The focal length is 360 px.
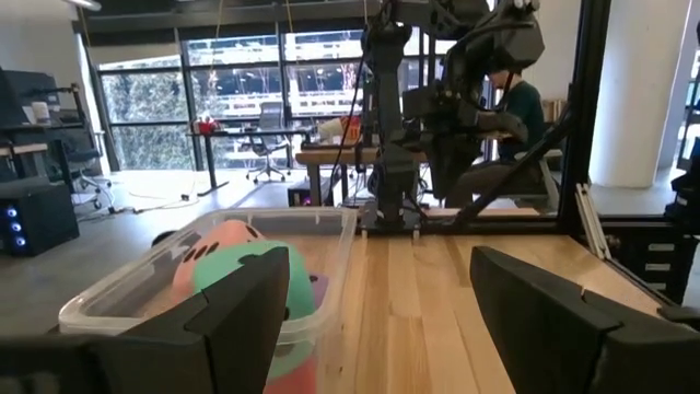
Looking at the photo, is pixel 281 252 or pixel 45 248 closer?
pixel 281 252

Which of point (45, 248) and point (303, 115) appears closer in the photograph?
point (45, 248)

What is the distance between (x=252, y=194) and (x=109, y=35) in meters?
2.720

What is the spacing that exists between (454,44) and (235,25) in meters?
4.387

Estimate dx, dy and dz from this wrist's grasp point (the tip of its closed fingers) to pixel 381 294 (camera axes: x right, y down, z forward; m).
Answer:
(0.033, 0.121, 0.415)

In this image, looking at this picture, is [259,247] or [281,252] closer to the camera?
[281,252]

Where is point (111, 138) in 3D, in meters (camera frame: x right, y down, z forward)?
(-3.153, -0.807, 4.581)

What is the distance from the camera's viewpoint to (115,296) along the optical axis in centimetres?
26.7

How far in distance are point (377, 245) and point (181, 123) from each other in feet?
14.730

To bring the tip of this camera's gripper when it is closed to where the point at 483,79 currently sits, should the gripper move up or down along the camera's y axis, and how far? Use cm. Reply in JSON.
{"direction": "up", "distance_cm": 17.0}

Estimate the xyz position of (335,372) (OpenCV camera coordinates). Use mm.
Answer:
(-18, 183, 375)

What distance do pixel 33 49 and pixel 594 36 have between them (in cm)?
540.0

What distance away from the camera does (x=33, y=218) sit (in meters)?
2.835

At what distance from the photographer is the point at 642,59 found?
11.313 feet

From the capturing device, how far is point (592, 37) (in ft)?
2.030

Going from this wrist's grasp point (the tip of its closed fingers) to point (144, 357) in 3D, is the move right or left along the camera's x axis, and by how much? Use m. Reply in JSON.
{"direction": "left", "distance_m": 0.035}

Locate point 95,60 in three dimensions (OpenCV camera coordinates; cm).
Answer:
(-320.0, -173.9, 436.3)

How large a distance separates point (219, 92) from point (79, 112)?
4.760 feet

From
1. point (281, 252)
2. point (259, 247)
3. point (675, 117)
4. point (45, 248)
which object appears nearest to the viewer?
point (281, 252)

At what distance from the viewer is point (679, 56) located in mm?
3409

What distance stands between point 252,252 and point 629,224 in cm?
76.9

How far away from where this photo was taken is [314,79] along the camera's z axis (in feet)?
13.761

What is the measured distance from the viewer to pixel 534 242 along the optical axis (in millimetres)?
688

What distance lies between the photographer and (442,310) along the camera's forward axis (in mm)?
481

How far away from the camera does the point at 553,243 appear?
0.679 m

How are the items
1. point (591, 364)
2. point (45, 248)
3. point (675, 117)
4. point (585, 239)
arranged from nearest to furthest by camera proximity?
point (591, 364)
point (585, 239)
point (45, 248)
point (675, 117)

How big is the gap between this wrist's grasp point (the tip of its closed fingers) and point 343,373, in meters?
0.311
